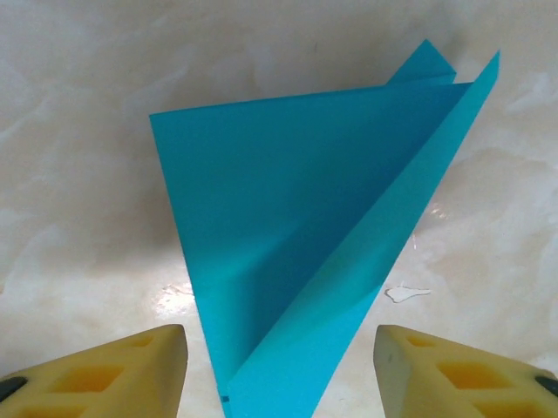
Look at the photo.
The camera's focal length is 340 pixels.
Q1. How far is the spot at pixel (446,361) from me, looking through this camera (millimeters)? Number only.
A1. 71

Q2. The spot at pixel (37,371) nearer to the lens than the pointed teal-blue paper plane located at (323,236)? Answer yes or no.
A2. Yes

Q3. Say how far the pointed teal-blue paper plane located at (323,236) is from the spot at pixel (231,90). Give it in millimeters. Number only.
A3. 47

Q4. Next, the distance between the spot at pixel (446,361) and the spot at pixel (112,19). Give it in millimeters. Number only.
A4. 111

